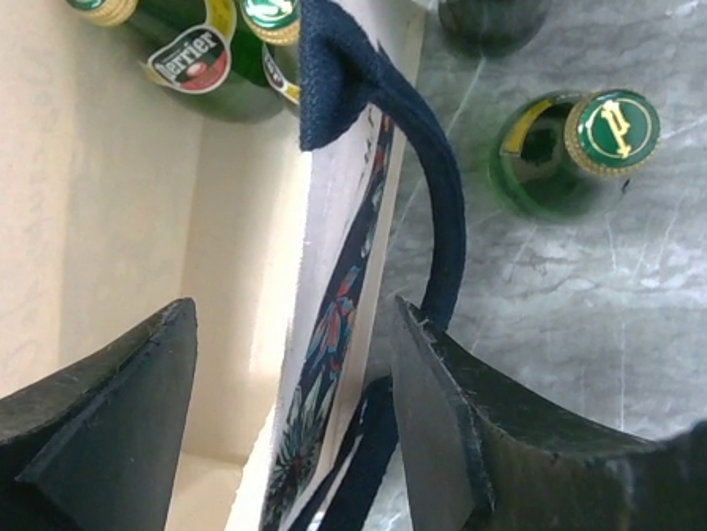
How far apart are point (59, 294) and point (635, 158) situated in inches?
9.70

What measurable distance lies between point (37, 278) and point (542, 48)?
31.2 centimetres

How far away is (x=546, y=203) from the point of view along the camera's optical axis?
27.9 cm

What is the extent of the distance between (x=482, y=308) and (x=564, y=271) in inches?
2.15

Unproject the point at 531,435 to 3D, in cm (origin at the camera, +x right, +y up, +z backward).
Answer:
(2.0, -1.9, -7.3)

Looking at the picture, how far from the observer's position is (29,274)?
258 mm

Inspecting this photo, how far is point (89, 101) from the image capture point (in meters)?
0.278

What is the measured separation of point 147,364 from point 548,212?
225mm

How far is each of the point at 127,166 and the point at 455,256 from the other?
183 mm

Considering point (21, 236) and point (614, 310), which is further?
point (614, 310)

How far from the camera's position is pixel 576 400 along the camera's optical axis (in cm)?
39.4

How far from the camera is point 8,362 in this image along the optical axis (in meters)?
0.254

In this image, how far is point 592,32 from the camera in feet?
1.229

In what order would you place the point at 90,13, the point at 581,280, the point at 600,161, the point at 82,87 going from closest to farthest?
1. the point at 600,161
2. the point at 90,13
3. the point at 82,87
4. the point at 581,280

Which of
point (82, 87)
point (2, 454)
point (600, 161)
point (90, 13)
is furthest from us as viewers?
point (82, 87)

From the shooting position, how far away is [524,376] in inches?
15.69

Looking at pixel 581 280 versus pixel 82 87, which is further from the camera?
pixel 581 280

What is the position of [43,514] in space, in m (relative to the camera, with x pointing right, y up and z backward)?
(-0.035, -0.028, -0.068)

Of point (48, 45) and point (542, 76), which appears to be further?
point (542, 76)

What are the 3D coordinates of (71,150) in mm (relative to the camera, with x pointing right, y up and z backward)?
(-129, 52, -273)

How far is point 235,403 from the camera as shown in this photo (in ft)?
1.412

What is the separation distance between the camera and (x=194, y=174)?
41.7 cm
